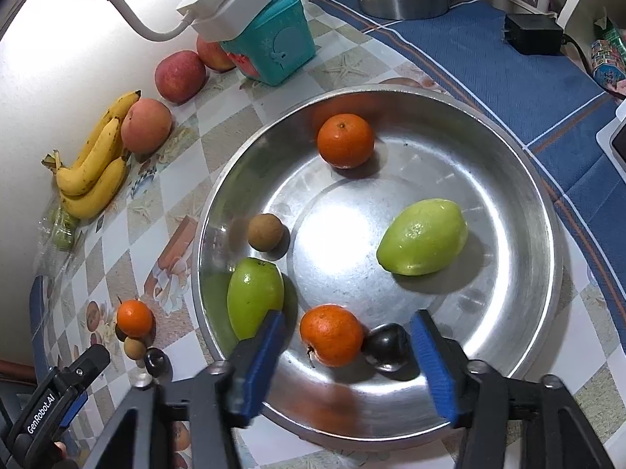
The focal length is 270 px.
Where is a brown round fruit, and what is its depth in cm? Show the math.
Pixel: (264, 232)
Endpoints: (265, 213), (265, 251)
Size in pixels = 251 - 213 = 38 px
Actual size ~ 2.6 cm
Distance = focal length * actual size / size in pixels = 270 * 2.6 / 38 = 18.5 cm
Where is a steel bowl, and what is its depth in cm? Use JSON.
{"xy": [495, 300], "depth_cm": 14.7}
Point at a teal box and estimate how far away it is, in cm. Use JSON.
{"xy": [274, 43], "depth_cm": 19.7}
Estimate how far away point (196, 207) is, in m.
0.220
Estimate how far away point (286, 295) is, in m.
0.182
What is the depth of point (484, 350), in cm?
13.7
